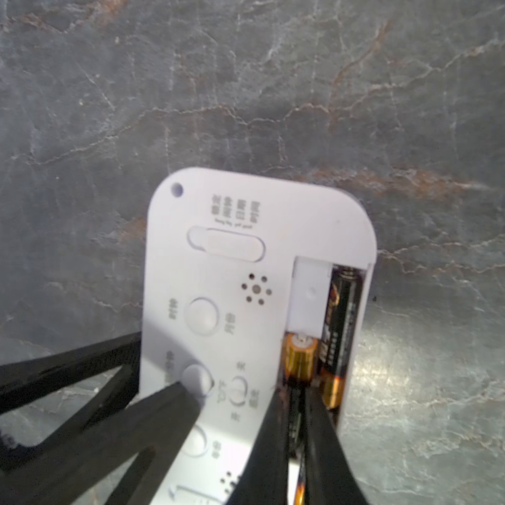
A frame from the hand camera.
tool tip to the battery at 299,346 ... 0.022 m
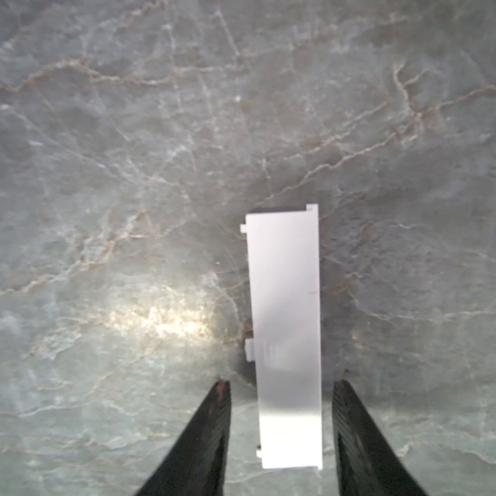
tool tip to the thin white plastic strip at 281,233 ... 0.053 m
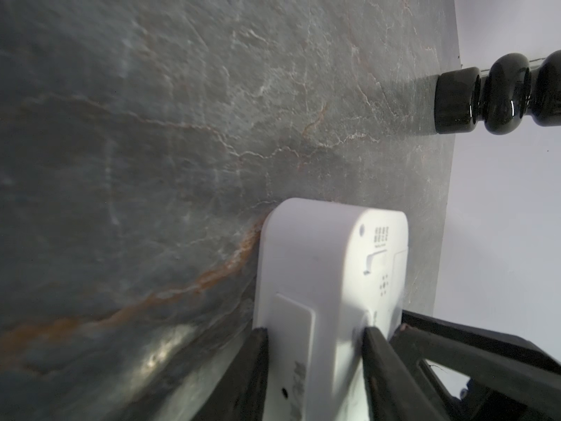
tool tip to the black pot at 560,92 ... 0.411 m
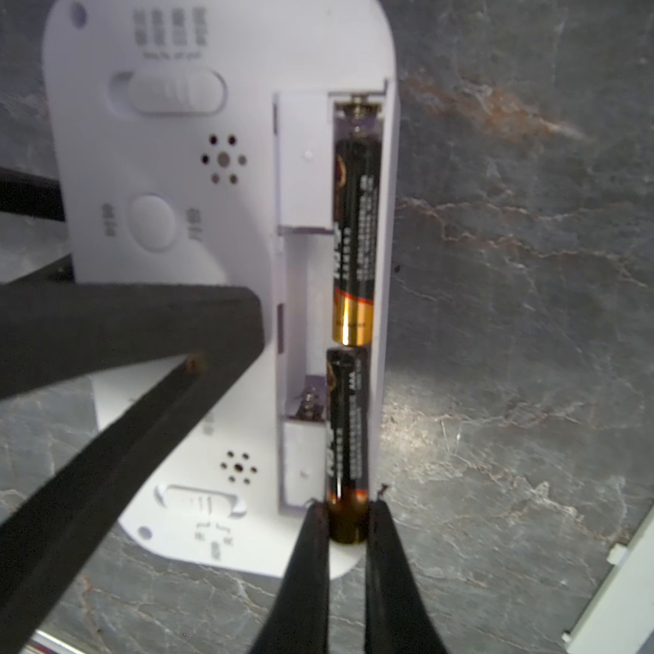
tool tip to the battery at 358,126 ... 0.089 m
